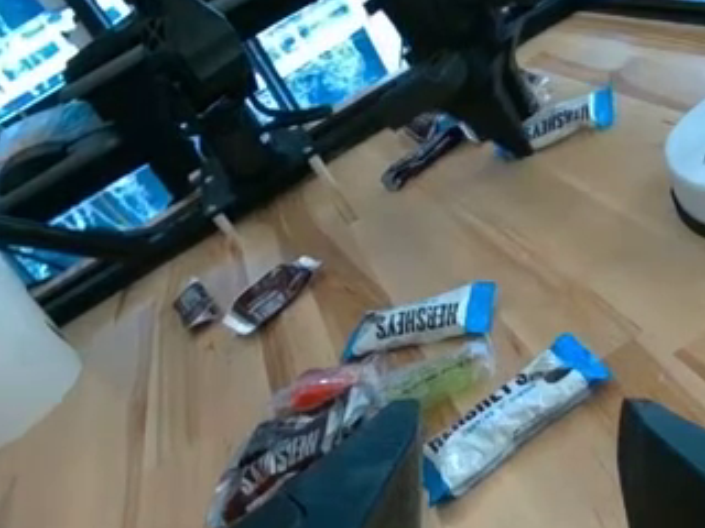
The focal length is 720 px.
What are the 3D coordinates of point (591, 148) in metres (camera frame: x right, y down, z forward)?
(0.161, -0.078, 0.467)

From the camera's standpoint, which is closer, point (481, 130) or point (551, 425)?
point (551, 425)

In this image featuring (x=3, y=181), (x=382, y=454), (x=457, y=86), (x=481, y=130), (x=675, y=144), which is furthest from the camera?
(x=3, y=181)

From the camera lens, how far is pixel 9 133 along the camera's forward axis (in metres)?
1.37

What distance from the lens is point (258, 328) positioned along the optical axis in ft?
1.67

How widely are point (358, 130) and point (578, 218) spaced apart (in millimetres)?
371

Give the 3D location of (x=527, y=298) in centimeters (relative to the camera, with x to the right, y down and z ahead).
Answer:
(9.3, 1.8, 36.9)

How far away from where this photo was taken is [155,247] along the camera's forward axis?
2.436 feet

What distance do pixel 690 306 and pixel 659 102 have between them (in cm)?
22.4

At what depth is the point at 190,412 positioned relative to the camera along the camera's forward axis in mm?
463

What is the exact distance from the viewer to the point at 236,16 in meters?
1.15

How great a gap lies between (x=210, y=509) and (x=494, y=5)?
34.9 centimetres

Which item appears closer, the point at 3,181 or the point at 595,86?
the point at 595,86

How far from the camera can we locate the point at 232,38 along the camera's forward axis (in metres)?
0.67

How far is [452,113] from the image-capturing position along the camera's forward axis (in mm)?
502

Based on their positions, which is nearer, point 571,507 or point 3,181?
point 571,507

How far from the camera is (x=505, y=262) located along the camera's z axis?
408 millimetres

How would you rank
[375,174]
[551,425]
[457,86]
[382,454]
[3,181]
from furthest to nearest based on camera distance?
1. [3,181]
2. [375,174]
3. [457,86]
4. [551,425]
5. [382,454]

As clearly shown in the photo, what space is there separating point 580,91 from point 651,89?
0.07m

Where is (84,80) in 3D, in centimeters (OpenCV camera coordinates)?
(-38.9, -27.1, 114.5)

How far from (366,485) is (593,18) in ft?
2.30

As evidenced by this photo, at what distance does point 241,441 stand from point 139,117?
33.98 inches

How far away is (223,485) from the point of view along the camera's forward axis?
0.37 metres
